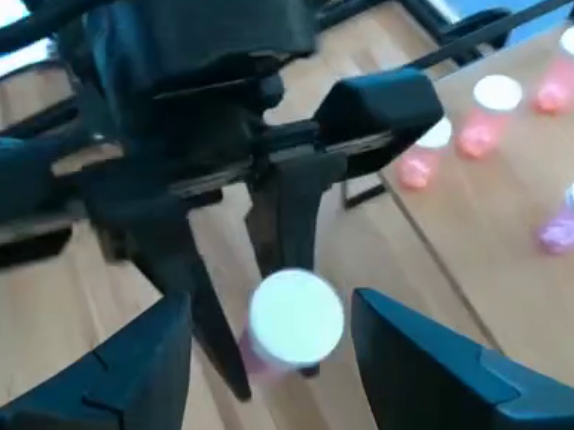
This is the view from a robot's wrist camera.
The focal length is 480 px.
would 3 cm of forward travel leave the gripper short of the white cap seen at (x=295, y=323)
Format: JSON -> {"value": false}
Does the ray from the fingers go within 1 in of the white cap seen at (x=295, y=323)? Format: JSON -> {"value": true}
